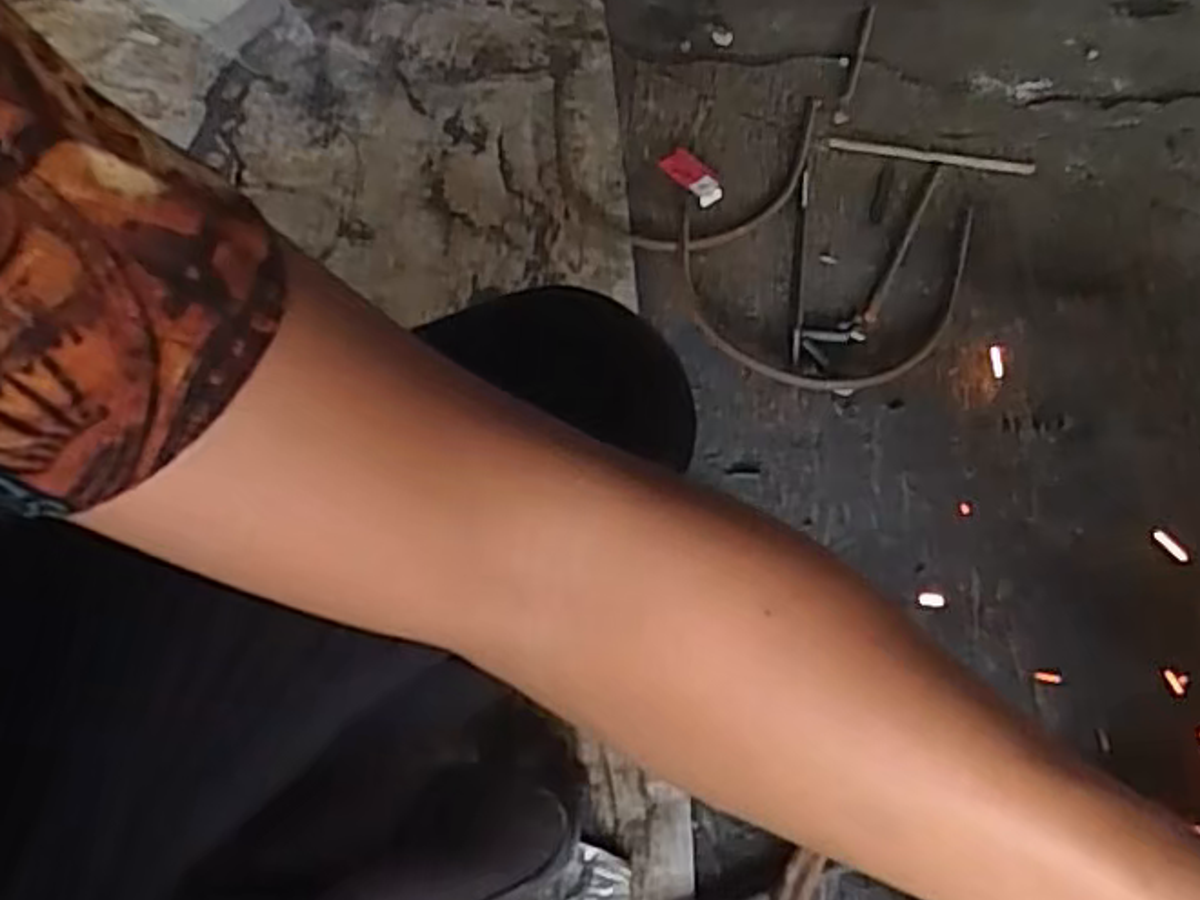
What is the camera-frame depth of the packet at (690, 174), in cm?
112.3
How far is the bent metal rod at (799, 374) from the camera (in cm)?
101.3
